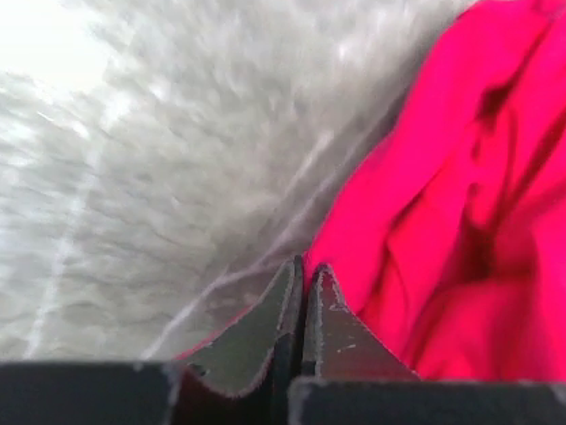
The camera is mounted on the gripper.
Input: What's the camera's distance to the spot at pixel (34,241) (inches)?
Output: Somewhere near 7.3 inches.
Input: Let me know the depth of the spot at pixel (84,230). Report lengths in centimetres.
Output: Maybe 19.2 centimetres.
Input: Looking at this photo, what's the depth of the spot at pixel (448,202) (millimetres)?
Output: Looks like 197 millimetres.
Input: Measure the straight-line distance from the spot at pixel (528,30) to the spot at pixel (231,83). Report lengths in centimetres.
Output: About 11.7 centimetres, straight-line.
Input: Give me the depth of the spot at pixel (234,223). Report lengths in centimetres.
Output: Estimated at 21.3 centimetres.
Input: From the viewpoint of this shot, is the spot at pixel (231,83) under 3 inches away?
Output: No.
